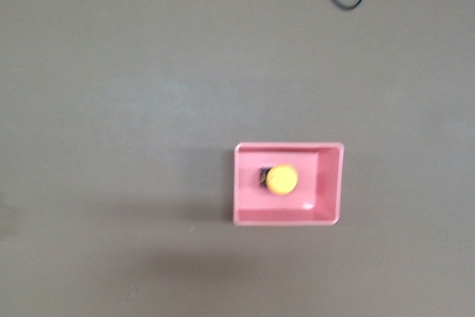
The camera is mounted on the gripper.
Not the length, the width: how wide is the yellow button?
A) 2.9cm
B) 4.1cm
B)
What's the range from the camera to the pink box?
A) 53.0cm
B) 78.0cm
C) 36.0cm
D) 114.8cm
A)
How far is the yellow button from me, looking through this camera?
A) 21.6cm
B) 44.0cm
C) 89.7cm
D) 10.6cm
B)
